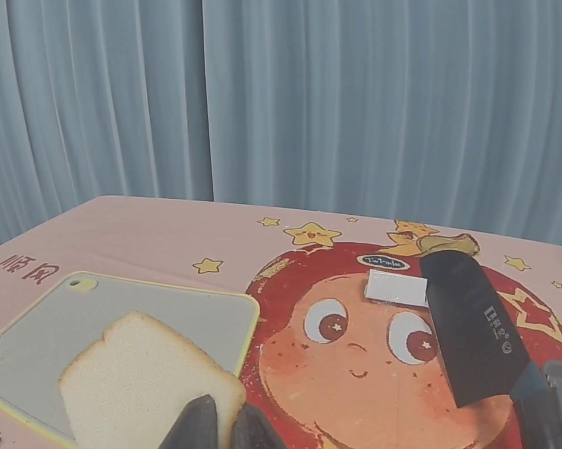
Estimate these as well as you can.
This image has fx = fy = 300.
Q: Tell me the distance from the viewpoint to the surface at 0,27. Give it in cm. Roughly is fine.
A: 105 cm
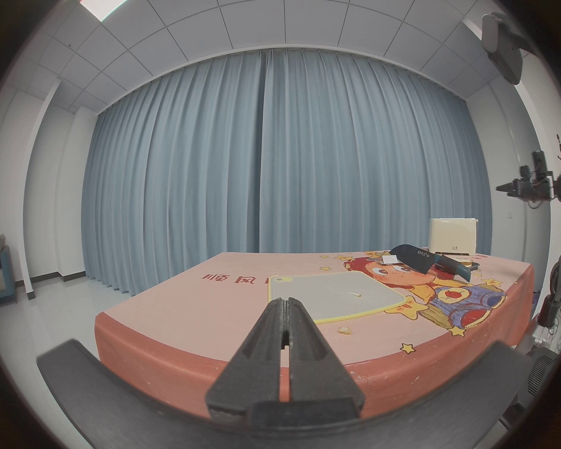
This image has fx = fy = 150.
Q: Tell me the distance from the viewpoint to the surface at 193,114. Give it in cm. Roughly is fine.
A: 119 cm
